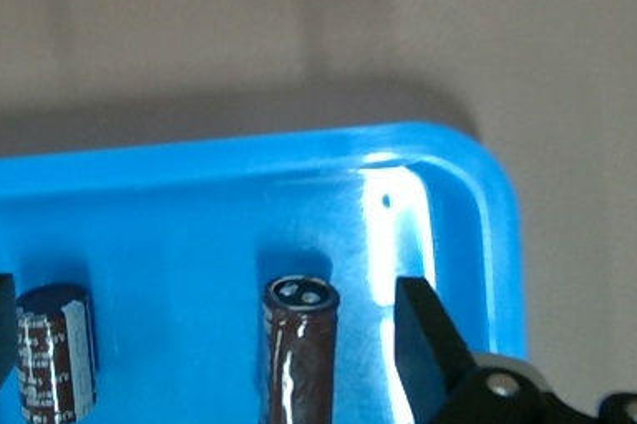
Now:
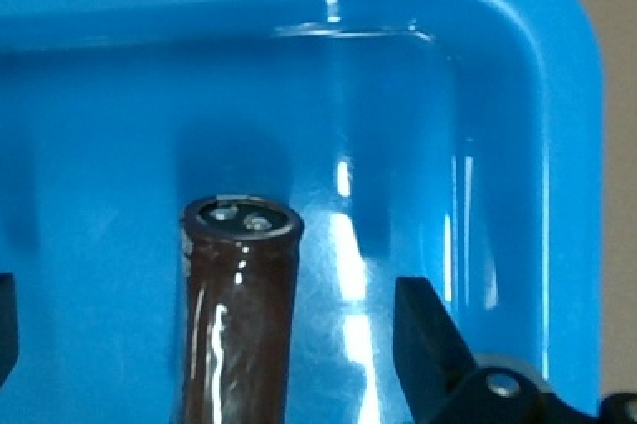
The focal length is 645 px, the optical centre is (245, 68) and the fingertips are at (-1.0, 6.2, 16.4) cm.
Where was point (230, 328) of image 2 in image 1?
[296, 365]
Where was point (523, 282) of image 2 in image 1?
[478, 333]
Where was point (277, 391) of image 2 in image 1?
[328, 401]
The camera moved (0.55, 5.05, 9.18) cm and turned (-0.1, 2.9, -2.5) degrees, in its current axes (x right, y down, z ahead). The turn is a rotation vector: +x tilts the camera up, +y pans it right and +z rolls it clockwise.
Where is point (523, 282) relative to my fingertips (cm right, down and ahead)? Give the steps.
Same point in image 1: (478, 333)
Lens distortion: small
Without the rotation = (478, 333) rotated by (0.1, -2.9, 2.5) degrees = (430, 336)
Parallax in x = 430 − 523 = -93 px
Pixels from centre = 430 − 245 = 185 px
Depth = (focal length × move right − pixels from centre × move ahead) ÷ parallax = (645 × 0.55 − 185 × 9.18) ÷ (-93) = (354.75 − 1698.3) ÷ (-93) = -1343.55 ÷ (-93) = 14.4 cm
Right of the camera = (x − centre x) × depth ÷ focal length = (523 − 245) × 14.4 ÷ 645 = 6.2 cm
Down from the camera = (y − centre y) × depth ÷ focal length = (282 − 68) × 14.4 ÷ 645 = 4.8 cm
Offset = (right, down, depth) − fingertips = (6.2, 4.8, 14.4) − (-1.0, 6.2, 16.4) = (7.2, -1.4, -2.0) cm
Would closing now pinch that exact spot? no
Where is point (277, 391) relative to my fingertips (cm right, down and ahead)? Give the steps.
Same point in image 1: (328, 401)
Lens distortion: small, but there's too little parallax to triangulate reliably
Depth by eye ≈ 14.7 cm
Right of the camera = (x − centre x) × depth ÷ focal length = (277 − 245) × 14.7 ÷ 645 = 0.7 cm
Down from the camera = (y − centre y) × depth ÷ focal length = (391 − 68) × 14.7 ÷ 645 = 7.4 cm
Offset = (right, down, depth) − fingertips = (0.7, 7.4, 14.7) − (-1.0, 6.2, 16.4) = (1.7, 1.2, -1.7) cm
Would closing now pinch that exact spot? maybe
